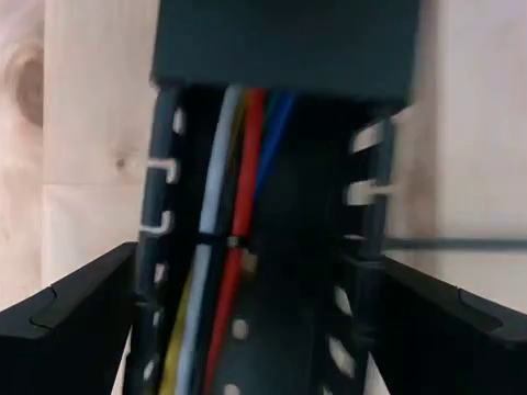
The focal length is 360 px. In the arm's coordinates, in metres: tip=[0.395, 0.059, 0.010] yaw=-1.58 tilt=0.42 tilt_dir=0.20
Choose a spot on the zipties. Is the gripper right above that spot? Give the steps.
Zipties: pixel (213, 237)
Spot straight below the gripper: (245, 262)
Offset right in the image ≈ -0.009 m
Offset up in the image ≈ 0.008 m
Image right, in the arm's axes = (cos(yaw), sin(yaw)) = (cos(-1.58), sin(-1.58)) = (-0.009, -1.000)
Image up, in the arm's axes = (-sin(yaw), cos(yaw)) = (1.000, -0.009)
Move = offset right × image right + offset up × image up = -0.009 × (-0.009, -1.000) + 0.008 × (1.000, -0.009) = (0.008, 0.009) m
New position = tip + move = (0.395, 0.059) + (0.008, 0.009) = (0.403, 0.068) m
Length of the move = √(0.008² + 0.009²) = 0.012 m
Lined up (within 0.02 m)? 0.012 < 0.02, so yes
